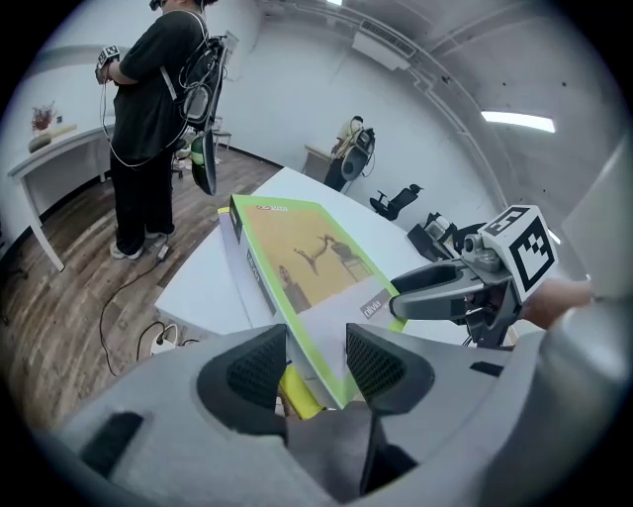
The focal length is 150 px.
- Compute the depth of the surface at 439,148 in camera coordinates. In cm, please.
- 248.4 cm or so.
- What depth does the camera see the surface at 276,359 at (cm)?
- That's 8.0 cm.
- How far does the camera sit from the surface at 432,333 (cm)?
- 25.1 cm, roughly.
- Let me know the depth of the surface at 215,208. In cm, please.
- Around 132.8 cm.
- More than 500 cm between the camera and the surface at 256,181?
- No.
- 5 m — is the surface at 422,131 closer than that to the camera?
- Yes.
